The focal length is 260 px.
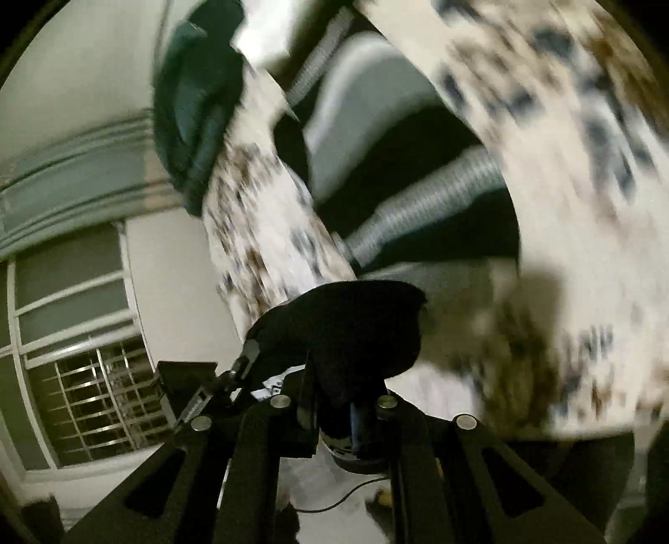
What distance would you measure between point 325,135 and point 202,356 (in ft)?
3.817

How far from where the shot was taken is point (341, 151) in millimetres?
295

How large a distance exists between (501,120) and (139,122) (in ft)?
6.945

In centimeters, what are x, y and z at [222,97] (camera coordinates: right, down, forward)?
(-29.8, -51.7, 52.6)

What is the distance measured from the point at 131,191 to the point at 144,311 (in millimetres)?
738

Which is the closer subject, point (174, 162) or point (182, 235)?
point (174, 162)

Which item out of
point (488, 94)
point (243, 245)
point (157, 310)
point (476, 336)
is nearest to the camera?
point (488, 94)

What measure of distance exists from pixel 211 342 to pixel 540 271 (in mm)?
1301

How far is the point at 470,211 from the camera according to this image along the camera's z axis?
19.5cm

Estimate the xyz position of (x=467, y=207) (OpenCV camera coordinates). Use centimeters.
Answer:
(12.1, -6.7, 19.6)

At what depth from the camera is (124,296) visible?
3.598 ft

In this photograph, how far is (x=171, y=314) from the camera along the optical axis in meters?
1.119

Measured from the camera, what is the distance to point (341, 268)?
1.293 ft

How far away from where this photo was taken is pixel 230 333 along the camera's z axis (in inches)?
48.38

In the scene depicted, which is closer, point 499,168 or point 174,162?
point 499,168

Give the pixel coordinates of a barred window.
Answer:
(84,356)

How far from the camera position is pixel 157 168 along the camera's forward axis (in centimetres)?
126.1

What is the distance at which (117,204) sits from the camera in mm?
1056
